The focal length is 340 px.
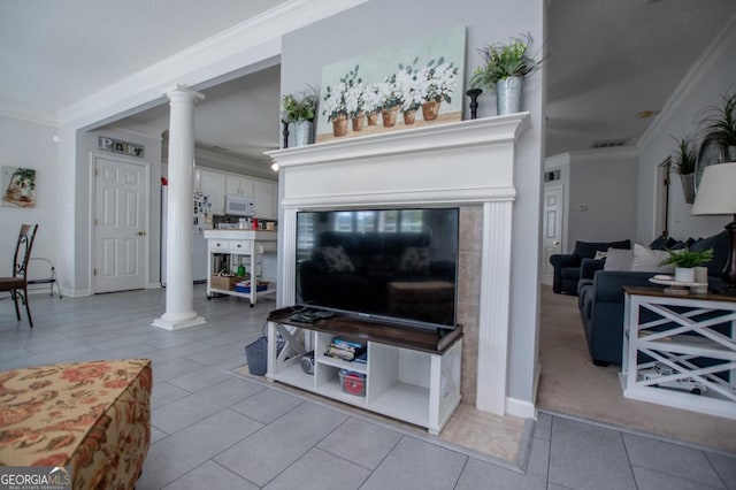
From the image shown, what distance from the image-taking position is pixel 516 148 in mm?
1802

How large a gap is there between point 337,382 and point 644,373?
1.93 metres

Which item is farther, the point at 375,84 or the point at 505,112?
the point at 375,84

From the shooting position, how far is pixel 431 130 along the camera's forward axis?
1831 millimetres

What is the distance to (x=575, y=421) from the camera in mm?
1768

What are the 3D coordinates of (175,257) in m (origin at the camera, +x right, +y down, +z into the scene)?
(-1.93, 0.12, 3.36)

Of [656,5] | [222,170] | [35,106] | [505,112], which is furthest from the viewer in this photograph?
[222,170]

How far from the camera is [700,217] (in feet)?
11.1

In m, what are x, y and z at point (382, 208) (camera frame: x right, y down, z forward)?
(0.08, -0.21, 1.98)

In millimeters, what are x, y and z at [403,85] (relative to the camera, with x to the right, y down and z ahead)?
(212, -961, 2023)

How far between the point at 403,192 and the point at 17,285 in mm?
3946

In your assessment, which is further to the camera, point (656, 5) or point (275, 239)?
point (275, 239)

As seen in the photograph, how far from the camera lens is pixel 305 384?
2.04m

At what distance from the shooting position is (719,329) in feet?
6.89

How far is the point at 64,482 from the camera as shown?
80 cm

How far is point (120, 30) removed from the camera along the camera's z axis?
2.87 m

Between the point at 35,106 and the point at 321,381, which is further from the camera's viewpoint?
the point at 35,106

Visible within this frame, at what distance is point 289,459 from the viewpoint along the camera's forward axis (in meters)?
1.44

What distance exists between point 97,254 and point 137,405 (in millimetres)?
5079

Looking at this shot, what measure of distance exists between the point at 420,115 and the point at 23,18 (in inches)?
132

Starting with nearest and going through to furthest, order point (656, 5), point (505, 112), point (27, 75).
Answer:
point (505, 112)
point (656, 5)
point (27, 75)

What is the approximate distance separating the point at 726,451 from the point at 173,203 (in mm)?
4204

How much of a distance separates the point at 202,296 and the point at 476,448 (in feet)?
15.5
